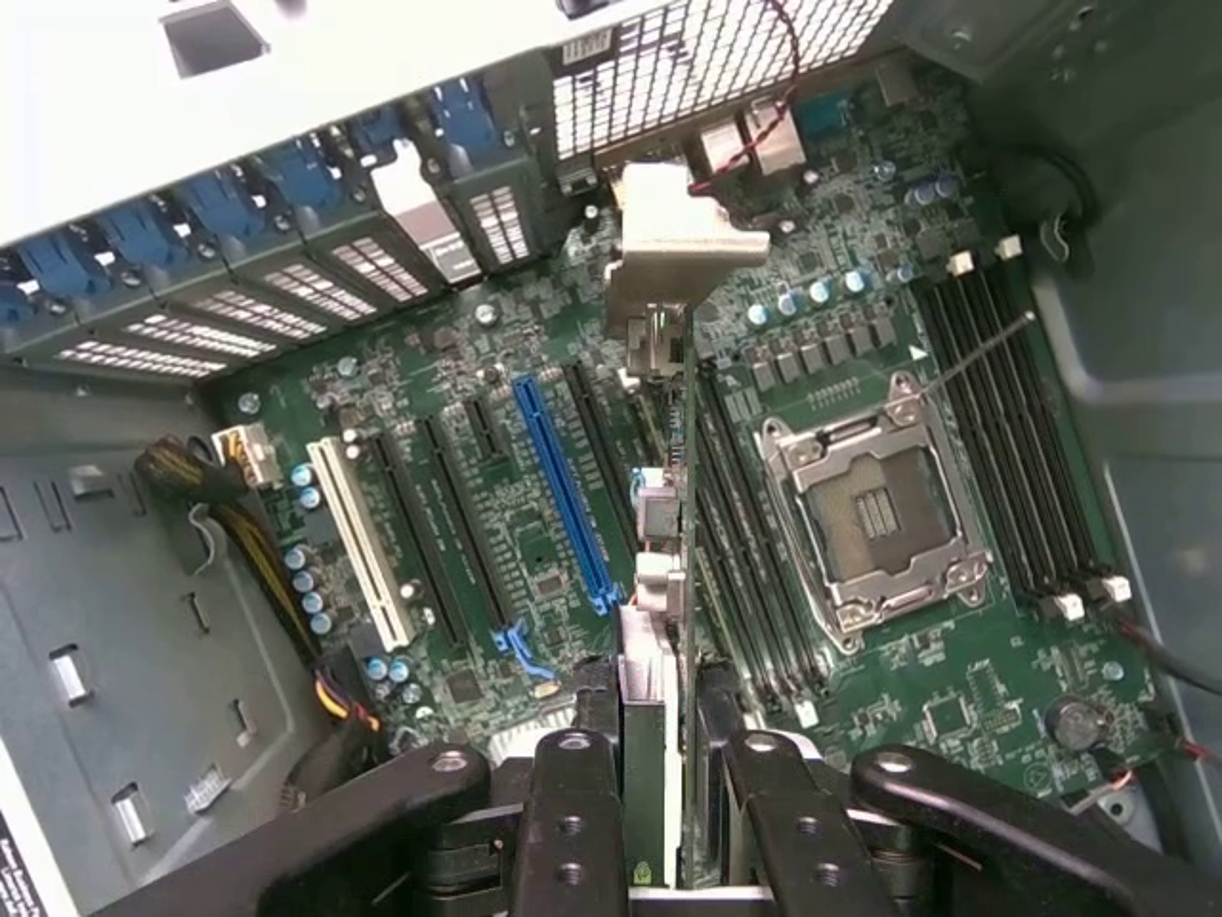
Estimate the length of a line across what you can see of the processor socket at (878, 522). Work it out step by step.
Actual size ≈ 8.2 cm
Edge pixels: (842, 422), (911, 610)
Apparent size = √((911 - 842)² + (610 - 422)²) = 200 px
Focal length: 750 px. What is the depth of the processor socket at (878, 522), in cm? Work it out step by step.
Depth = focal length · actual size / apparent size = 750 · 8.2 / 200 = 30.7 cm
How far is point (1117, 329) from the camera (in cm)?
27.3
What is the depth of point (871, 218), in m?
0.301
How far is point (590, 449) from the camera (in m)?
0.300
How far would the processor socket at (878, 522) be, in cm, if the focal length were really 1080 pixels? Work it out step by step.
Depth = focal length · actual size / apparent size = 1080 · 8.2 / 200 = 44.3 cm
